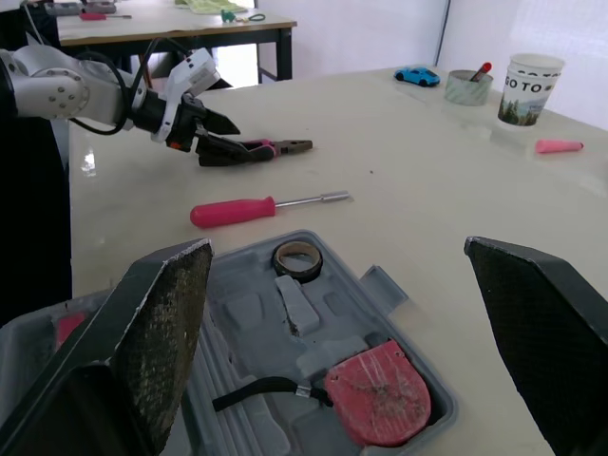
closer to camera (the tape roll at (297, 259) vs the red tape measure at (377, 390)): the red tape measure
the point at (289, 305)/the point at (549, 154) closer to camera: the point at (289, 305)
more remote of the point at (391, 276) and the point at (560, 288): the point at (391, 276)
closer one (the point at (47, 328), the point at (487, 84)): the point at (47, 328)
